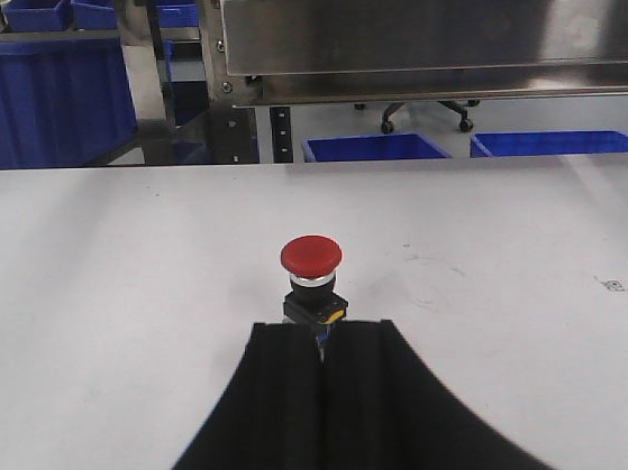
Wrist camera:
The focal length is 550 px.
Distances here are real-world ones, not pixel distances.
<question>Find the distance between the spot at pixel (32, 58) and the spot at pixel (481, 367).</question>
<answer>61.0cm</answer>
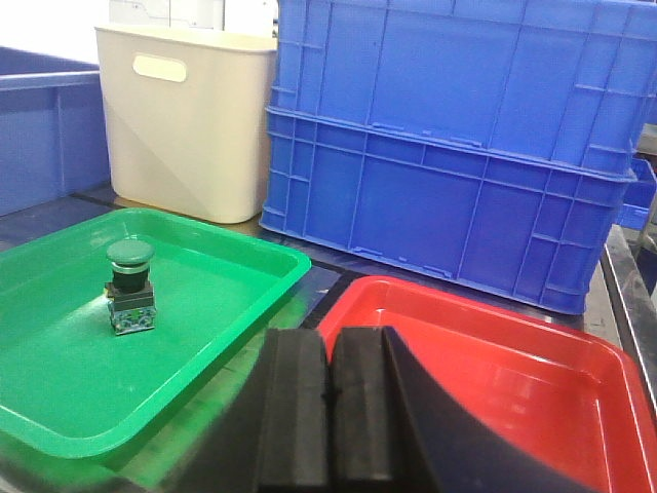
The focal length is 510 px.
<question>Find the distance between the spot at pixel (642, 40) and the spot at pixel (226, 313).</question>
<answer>46.4cm</answer>
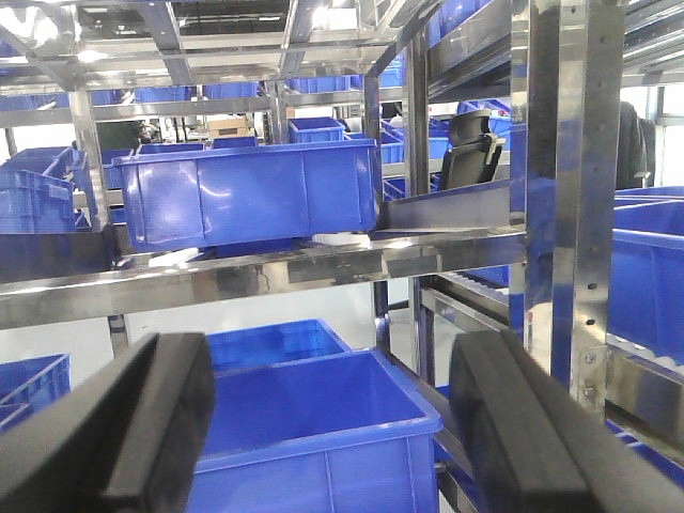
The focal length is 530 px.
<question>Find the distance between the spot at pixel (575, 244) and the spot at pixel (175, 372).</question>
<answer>64.5cm</answer>
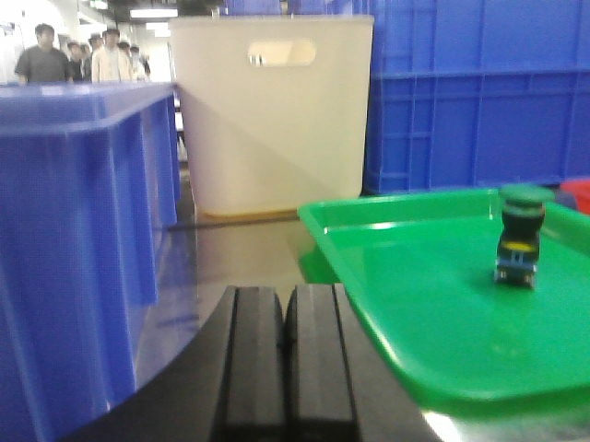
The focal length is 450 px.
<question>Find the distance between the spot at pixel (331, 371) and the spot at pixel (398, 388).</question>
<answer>1.1cm</answer>
